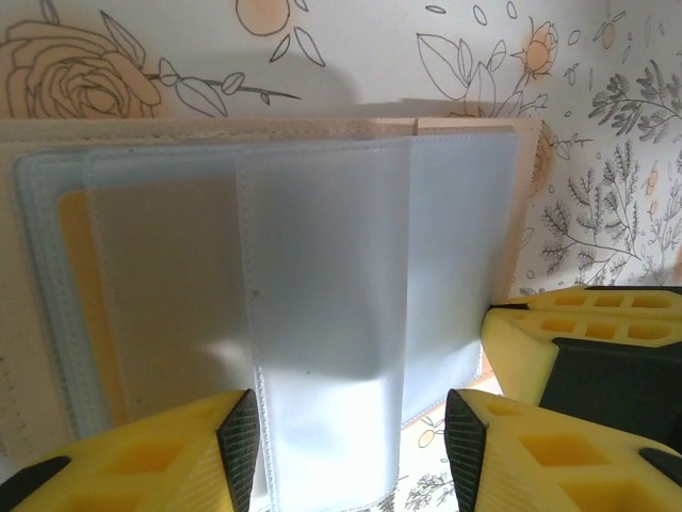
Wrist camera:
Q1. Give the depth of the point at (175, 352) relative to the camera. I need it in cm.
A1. around 9.0 centimeters

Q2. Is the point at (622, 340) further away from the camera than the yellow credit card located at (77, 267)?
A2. yes

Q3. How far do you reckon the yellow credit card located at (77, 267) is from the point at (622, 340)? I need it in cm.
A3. around 13.6 centimeters

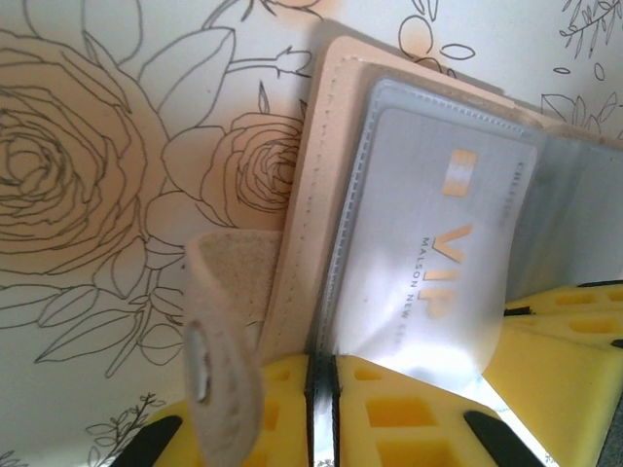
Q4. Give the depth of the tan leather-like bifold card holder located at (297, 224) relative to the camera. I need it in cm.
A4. around 8.2 centimeters

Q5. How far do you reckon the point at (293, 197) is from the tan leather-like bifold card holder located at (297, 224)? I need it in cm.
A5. around 0.6 centimeters

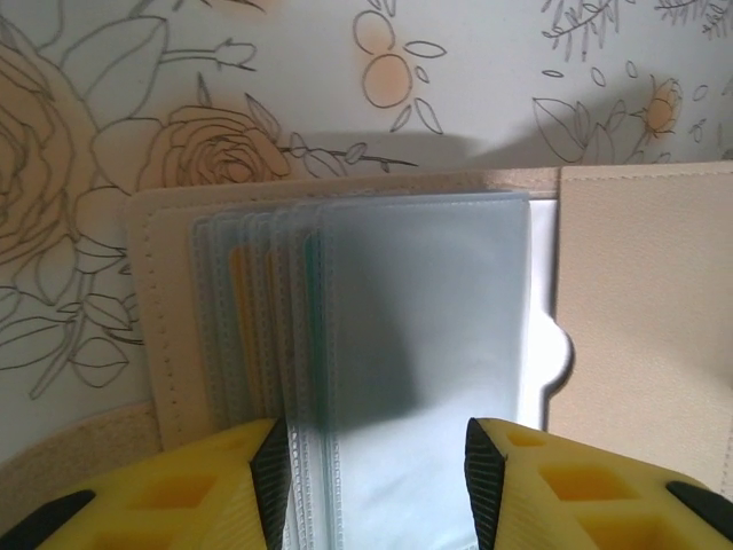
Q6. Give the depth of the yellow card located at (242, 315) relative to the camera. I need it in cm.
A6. around 8.9 centimeters

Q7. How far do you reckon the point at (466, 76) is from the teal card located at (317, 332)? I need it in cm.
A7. around 7.2 centimeters

